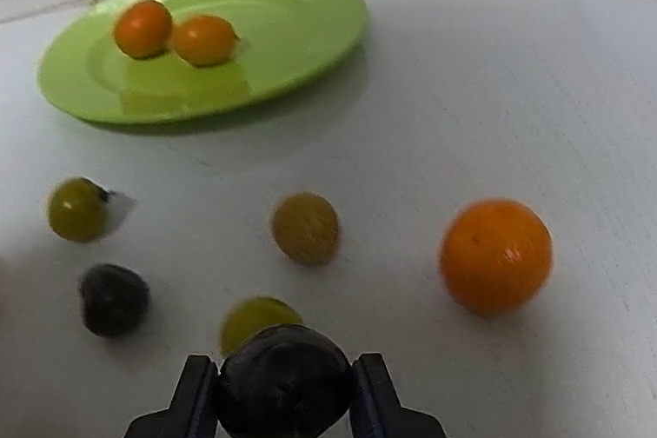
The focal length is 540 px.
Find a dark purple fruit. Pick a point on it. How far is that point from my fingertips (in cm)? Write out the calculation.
Where the fingertips would meet: pixel (287, 373), depth ≈ 12.9 cm
Dark purple fruit: pixel (286, 402), depth ≈ 10.4 cm
Forward = object depth - fingertip depth = 10.4 - 12.9 = -2.5 cm
Right of the fingertips ≈ -0.1 cm
Down from the fingertips ≈ -0.1 cm
Distance = sqrt(forward^2 + right^2 + down^2) = sqrt((-2.5)^2 + (-0.1)^2 + (-0.1)^2) = 2.5 cm
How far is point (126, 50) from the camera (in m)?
0.33
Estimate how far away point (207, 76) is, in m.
0.31
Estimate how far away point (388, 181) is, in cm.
23.9
